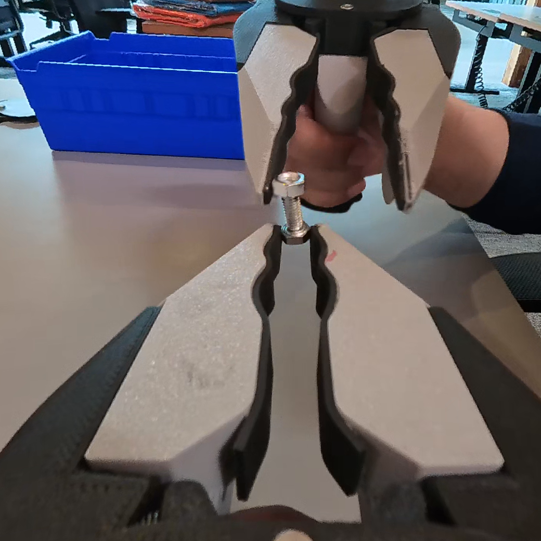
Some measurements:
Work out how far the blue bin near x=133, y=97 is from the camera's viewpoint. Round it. Around 0.47 meters.
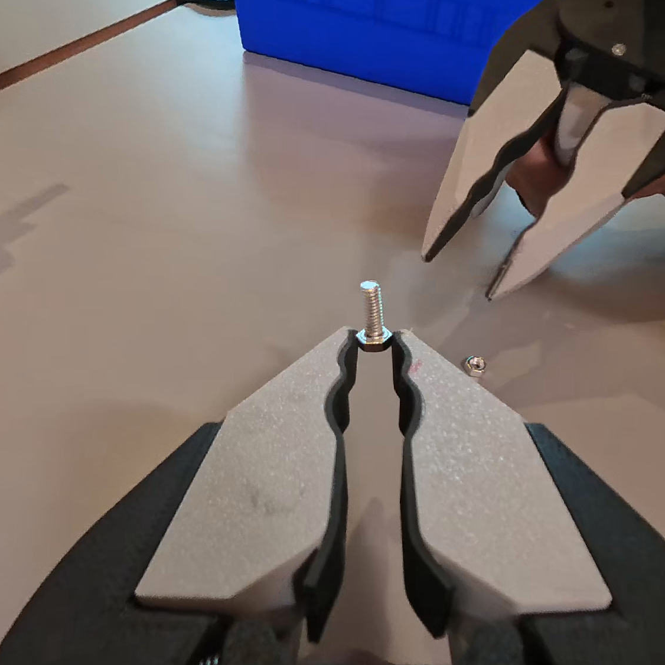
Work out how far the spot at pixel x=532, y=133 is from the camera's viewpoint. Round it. Around 0.21 meters.
